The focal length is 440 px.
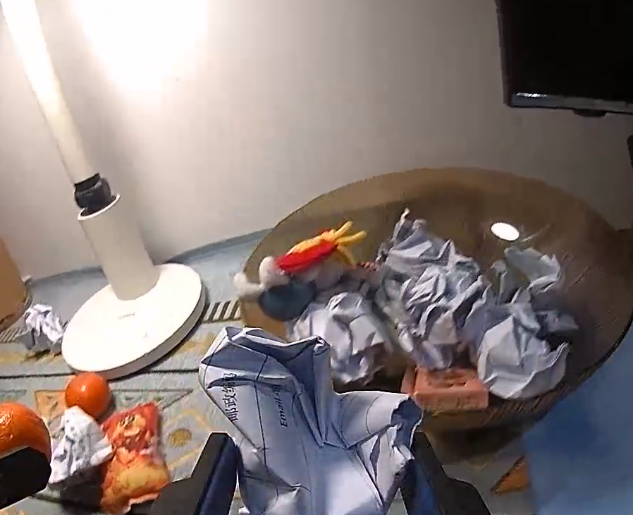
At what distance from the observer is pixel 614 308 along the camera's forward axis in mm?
217

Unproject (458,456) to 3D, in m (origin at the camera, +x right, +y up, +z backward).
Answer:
(0.084, -0.114, -0.224)

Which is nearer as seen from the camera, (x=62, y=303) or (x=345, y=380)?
(x=345, y=380)

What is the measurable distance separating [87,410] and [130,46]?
330 millimetres

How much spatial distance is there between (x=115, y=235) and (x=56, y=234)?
0.573 ft

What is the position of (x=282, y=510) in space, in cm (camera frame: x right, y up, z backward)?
(-0.9, -6.3, -9.6)

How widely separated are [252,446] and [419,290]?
0.507 ft

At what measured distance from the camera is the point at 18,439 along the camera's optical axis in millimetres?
121

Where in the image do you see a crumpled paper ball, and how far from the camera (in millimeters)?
(308,439), 107 millimeters

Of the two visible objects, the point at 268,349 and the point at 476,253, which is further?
the point at 476,253

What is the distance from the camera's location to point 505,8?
21.8 cm

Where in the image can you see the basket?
(449, 185)

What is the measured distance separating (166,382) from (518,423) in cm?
26.6

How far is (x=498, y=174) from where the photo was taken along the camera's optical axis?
1.172 feet

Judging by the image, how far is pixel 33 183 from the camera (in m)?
0.447

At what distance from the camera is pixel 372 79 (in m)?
0.358

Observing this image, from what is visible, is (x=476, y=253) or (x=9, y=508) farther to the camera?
(x=476, y=253)

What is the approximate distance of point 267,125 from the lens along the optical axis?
393mm

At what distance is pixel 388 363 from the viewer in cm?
25.5

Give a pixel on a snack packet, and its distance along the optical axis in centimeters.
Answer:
(132, 454), 24.3 centimeters
